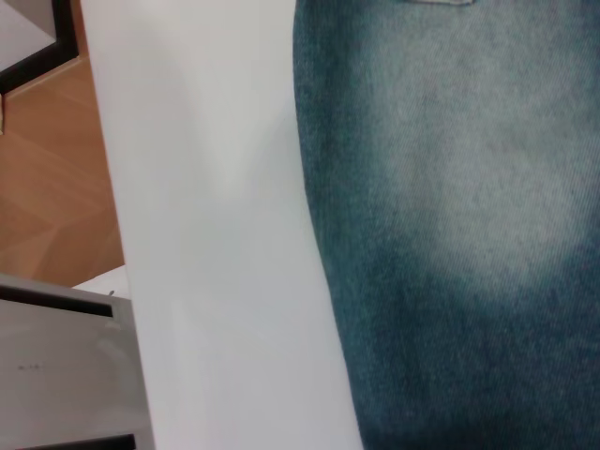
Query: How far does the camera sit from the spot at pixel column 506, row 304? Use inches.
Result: About 8.5 inches.
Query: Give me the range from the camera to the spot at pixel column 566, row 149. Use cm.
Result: Around 22.3 centimetres.
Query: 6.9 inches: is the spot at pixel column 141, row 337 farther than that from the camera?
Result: Yep.
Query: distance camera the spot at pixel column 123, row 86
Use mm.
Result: About 302 millimetres.
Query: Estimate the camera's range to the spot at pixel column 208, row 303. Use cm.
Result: Roughly 25.7 centimetres from the viewpoint.
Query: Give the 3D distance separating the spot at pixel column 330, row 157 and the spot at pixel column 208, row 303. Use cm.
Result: That's roughly 8.6 centimetres.
